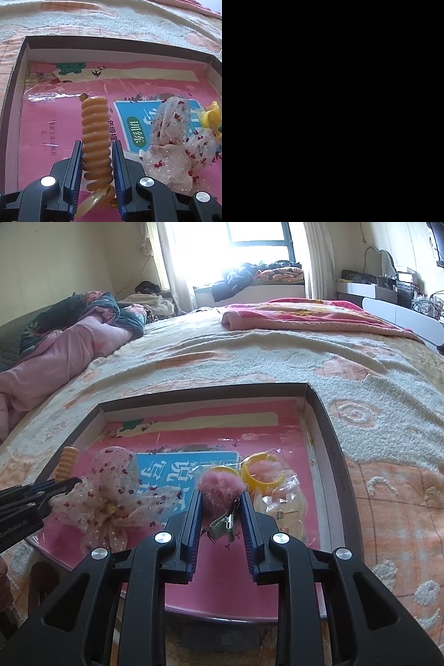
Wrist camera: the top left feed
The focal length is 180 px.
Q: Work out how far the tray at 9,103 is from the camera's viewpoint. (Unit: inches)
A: 4.9 in.
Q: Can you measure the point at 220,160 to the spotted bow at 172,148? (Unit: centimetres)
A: 9.3 cm.
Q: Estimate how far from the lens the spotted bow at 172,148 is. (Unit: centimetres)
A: 13.0 cm.
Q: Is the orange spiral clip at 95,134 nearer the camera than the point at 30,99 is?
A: Yes.
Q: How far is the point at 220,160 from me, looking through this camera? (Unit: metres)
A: 0.175 m.
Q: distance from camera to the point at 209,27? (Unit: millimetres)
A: 544 mm.
